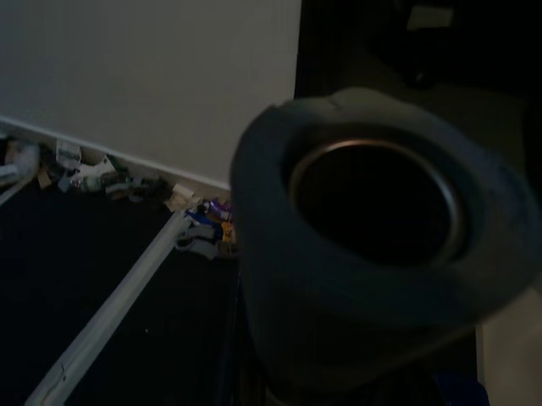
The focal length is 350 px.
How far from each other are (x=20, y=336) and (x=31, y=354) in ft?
0.14

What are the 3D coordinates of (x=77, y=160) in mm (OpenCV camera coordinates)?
(-457, -96, 800)

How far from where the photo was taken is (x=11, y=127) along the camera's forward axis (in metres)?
0.84

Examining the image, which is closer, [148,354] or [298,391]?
[298,391]

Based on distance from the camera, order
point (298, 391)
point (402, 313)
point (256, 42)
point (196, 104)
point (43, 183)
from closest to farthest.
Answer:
point (402, 313) → point (298, 391) → point (256, 42) → point (196, 104) → point (43, 183)

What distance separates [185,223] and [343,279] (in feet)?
2.25

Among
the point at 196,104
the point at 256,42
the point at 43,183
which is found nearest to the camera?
the point at 256,42

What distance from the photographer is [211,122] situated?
0.60 m

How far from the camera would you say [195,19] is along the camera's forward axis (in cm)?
47.2

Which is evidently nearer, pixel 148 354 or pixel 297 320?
pixel 297 320

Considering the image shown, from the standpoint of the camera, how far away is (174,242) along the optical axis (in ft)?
2.27

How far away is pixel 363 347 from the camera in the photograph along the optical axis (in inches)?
2.57

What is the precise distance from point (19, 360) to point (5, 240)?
258 mm

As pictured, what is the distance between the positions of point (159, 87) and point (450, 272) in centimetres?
60.5

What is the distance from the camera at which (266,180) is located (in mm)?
74

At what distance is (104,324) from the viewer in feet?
1.91

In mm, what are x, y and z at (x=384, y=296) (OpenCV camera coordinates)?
(19, 16, 59)

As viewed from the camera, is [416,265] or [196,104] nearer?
[416,265]

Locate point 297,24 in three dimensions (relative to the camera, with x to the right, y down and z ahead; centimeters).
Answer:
(2.9, -21.8, 42.5)

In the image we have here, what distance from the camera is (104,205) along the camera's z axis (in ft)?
2.44

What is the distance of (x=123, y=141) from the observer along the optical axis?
2.390 ft

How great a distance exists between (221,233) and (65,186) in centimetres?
37.7

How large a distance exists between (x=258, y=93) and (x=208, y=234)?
0.986 feet
